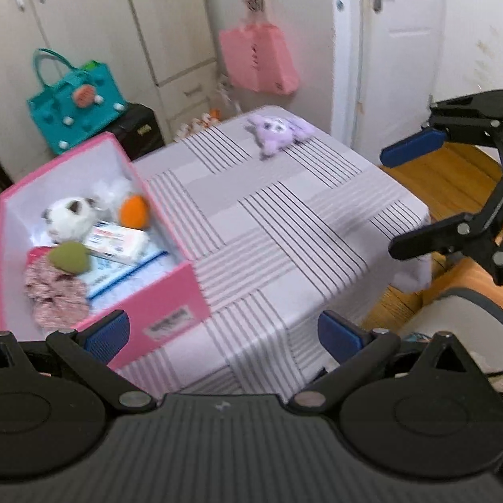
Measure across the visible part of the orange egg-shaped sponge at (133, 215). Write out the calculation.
True size ≈ 4.3 cm
Endpoints: (133, 228), (135, 195)
Apparent size = sqrt((135 - 133)^2 + (228 - 195)^2) = 33 px
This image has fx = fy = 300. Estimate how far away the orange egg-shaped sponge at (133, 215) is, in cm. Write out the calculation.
Depth = focal length * true size / apparent size = 300 * 4.3 / 33 = 39.1 cm
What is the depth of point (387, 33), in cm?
75.4
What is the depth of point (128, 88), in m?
1.05
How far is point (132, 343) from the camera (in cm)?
27.2
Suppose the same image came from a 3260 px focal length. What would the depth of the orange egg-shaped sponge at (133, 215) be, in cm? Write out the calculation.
Depth = focal length * true size / apparent size = 3260 * 4.3 / 33 = 424.8 cm
